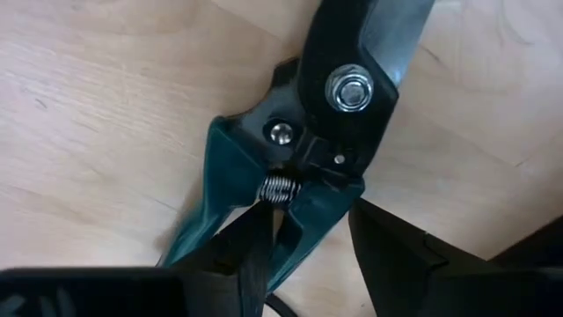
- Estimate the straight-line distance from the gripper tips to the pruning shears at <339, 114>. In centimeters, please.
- 4.4 cm
